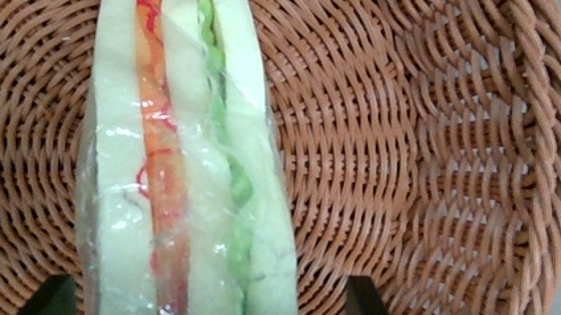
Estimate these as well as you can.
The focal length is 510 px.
### Moving the woven basket at 447,72 away from the photo's centre by pushing: which side is the pusher on, right or left?
Left.

### Where should a robot be, left or right of the sandwich at 185,244, to push it away from the side edge of the picture it's nearest?
Left.

### Which way should the gripper drift, right or left, to steer clear of the woven basket at 447,72?
Left.

